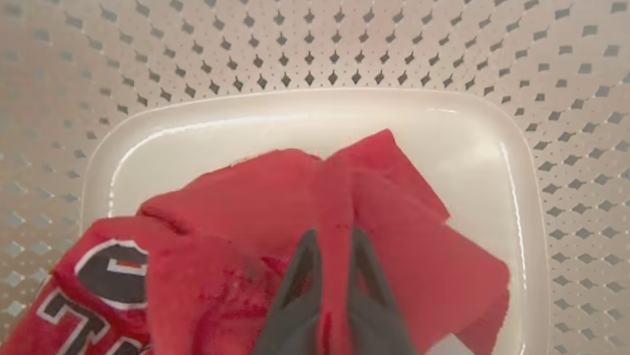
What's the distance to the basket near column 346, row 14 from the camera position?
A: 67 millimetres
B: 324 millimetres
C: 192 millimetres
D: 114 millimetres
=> C
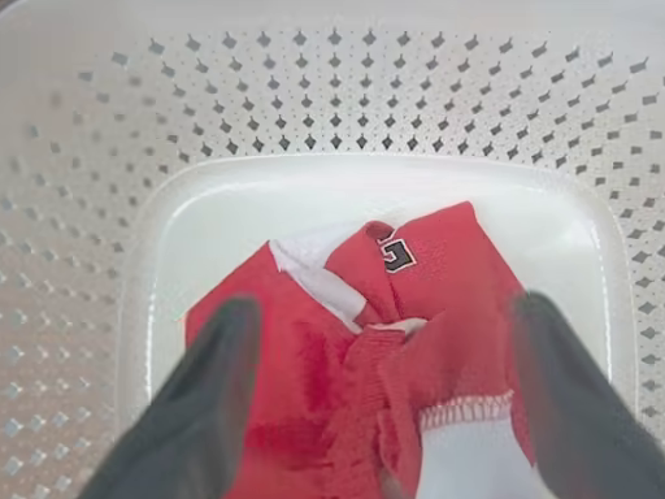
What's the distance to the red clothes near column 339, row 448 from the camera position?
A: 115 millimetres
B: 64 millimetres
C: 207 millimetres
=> C
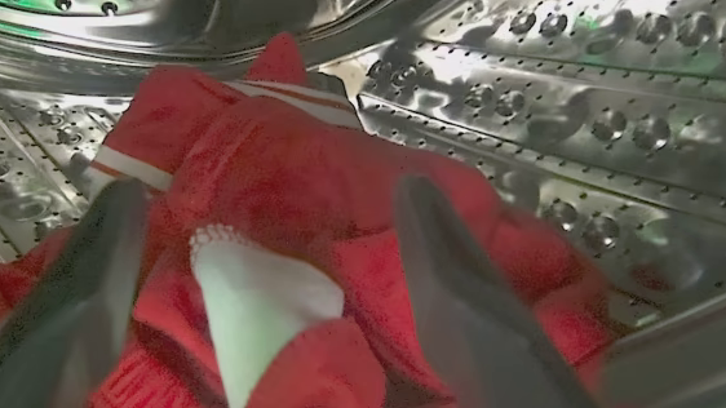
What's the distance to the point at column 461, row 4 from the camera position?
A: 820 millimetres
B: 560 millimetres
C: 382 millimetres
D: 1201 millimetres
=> C
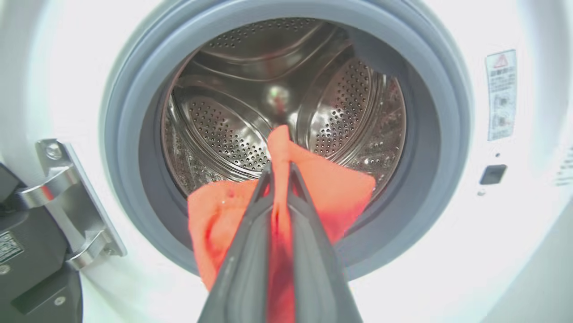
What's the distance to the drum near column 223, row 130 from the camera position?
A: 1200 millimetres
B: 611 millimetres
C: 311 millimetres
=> B
